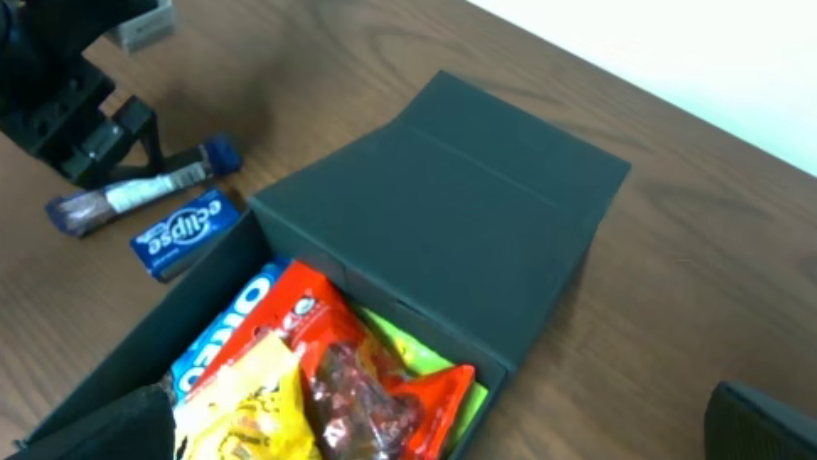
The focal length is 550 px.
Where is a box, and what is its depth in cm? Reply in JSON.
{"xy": [445, 213], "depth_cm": 41.5}
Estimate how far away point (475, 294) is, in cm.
35.2
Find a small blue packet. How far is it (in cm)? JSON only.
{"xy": [169, 246], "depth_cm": 40.5}
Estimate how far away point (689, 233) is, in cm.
45.0
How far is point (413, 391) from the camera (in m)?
0.319
